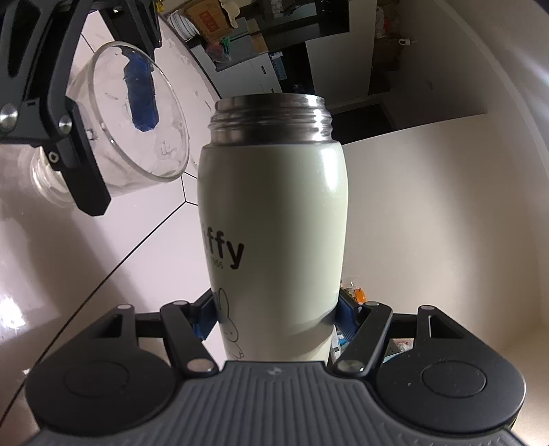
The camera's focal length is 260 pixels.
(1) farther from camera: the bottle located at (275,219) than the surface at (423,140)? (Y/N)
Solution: N
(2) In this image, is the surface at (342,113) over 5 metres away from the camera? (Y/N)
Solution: N
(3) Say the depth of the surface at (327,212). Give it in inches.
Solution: 3.2 inches
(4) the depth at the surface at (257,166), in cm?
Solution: 7.3 centimetres
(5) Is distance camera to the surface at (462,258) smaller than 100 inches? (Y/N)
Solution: Y
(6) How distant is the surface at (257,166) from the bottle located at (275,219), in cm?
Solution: 1.7 centimetres
